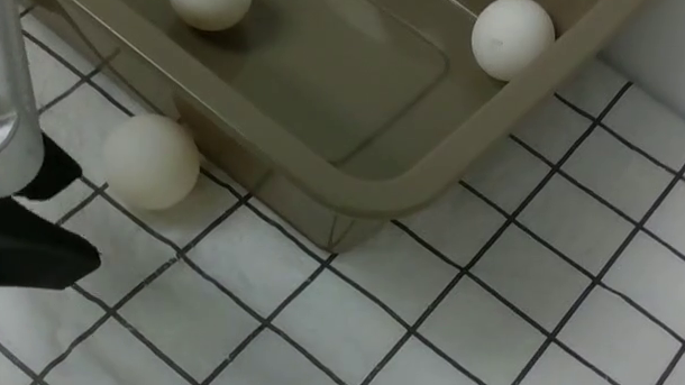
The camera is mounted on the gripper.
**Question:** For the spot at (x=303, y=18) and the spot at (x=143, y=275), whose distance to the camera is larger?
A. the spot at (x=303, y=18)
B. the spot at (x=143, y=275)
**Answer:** A. the spot at (x=303, y=18)

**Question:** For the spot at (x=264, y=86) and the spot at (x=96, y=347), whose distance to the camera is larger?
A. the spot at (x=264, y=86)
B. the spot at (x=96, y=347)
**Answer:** A. the spot at (x=264, y=86)

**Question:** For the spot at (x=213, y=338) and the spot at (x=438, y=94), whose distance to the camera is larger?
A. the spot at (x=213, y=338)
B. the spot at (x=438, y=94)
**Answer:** B. the spot at (x=438, y=94)

